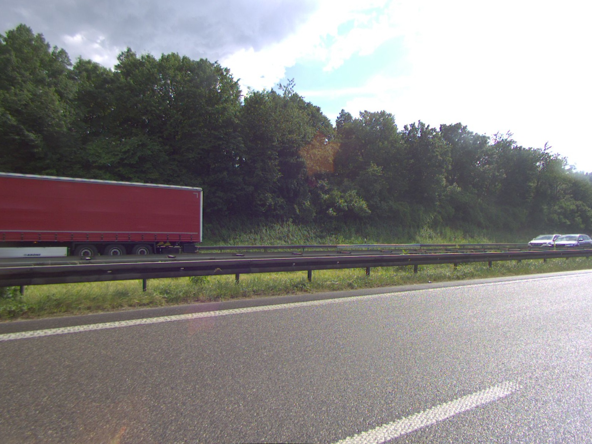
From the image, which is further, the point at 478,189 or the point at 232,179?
the point at 478,189

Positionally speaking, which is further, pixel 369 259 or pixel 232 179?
pixel 232 179

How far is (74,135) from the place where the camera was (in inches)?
1153

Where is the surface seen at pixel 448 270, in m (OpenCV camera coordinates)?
(4.61, 1.41, 11.33)

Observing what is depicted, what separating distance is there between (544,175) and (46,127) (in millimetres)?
76057

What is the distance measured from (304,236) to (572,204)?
70.0m

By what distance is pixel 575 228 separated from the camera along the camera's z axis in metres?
78.6

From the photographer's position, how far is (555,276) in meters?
11.6

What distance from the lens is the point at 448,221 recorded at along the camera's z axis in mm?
57708

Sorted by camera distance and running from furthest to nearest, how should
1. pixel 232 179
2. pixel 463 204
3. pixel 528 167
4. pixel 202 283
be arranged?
pixel 528 167 > pixel 463 204 > pixel 232 179 > pixel 202 283

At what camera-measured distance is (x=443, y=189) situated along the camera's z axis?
184ft

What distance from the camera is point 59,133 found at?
94.0 feet

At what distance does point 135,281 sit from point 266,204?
33.9 meters

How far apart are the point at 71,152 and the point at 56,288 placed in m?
29.5

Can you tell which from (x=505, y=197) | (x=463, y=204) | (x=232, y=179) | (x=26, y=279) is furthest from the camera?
(x=505, y=197)

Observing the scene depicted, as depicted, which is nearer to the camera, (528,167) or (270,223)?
(270,223)

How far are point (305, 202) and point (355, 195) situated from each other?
655 cm

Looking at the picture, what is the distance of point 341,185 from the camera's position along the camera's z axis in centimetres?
4708

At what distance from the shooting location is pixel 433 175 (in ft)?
181

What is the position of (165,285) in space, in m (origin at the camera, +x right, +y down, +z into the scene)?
(-2.64, 1.23, 7.22)

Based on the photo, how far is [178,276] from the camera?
8638 millimetres

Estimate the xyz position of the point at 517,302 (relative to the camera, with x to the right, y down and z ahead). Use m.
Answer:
(4.33, 1.51, 7.36)

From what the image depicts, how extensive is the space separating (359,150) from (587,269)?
4162cm
